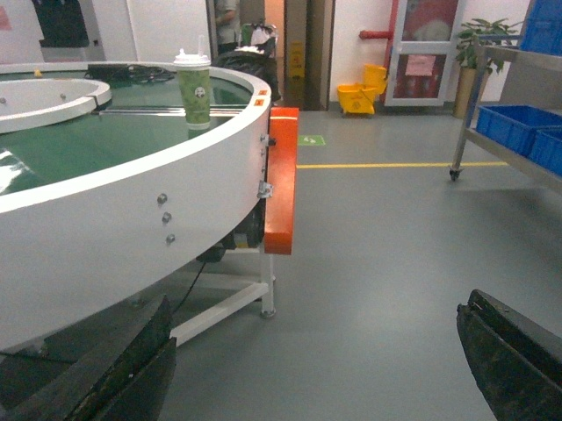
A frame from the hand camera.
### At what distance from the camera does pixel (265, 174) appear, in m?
Roughly 1.03 metres from the viewpoint.

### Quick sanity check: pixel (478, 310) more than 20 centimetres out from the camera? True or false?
False

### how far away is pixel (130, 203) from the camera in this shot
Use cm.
Roughly 60 centimetres from the viewpoint.

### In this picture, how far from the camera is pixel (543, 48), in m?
Pixel (543, 48) sits about 1.91 metres away.

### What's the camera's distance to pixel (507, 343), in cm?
Around 9 centimetres.

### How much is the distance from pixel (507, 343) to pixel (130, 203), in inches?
roughly 24 inches

